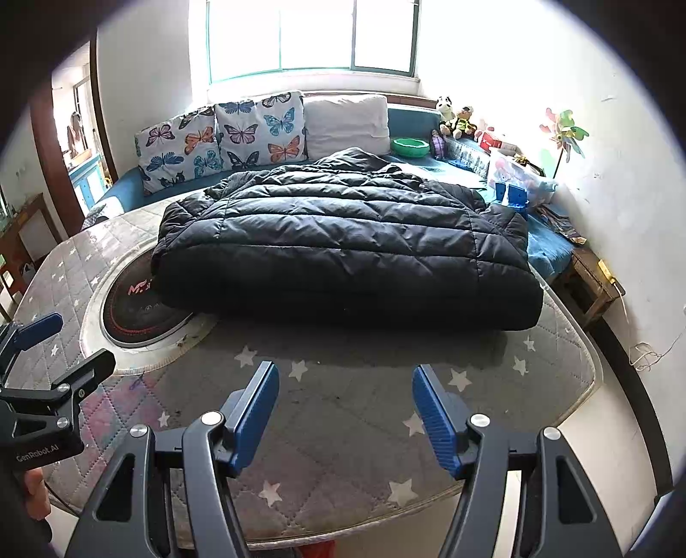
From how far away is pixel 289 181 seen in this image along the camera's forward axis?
271 millimetres

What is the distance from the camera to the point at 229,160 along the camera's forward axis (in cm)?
116.4

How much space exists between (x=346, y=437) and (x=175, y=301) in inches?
7.39

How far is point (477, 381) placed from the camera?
0.193 metres

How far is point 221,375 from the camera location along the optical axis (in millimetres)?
192

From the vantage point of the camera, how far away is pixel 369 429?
0.168 meters

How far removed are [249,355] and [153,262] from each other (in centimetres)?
12.4

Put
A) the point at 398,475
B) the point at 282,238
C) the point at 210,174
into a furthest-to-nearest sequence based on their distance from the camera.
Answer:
the point at 210,174 → the point at 282,238 → the point at 398,475

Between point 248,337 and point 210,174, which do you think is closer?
point 248,337

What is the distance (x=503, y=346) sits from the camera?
21.8 centimetres

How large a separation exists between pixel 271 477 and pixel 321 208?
0.711ft

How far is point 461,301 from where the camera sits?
0.194 metres

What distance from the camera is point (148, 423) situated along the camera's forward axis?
0.149 metres

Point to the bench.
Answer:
(588, 279)

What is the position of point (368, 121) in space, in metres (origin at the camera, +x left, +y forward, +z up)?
(-0.130, 1.291, 1.005)

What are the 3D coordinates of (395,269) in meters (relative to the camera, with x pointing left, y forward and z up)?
(-0.037, 0.192, 0.018)

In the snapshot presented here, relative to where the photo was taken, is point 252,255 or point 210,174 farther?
point 210,174

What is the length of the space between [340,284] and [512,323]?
6.17 inches
